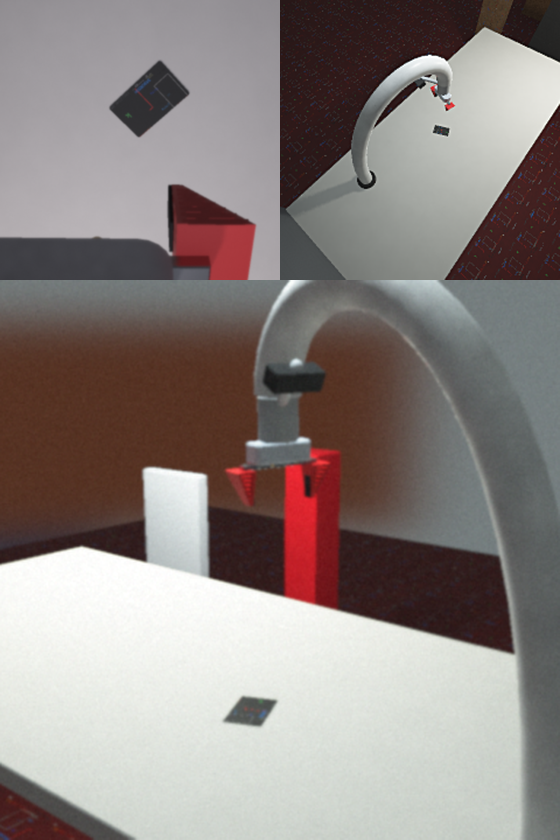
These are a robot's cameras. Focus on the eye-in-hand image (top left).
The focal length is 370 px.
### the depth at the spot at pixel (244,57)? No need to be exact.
Looks like 42 cm.

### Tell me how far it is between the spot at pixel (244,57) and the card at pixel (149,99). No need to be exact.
That's roughly 12 cm.

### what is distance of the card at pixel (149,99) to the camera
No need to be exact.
Roughly 45 cm.

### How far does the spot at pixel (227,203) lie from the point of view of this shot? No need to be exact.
Around 50 cm.

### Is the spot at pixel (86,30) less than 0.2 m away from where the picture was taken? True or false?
false

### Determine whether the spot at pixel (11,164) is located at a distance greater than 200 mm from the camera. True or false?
true

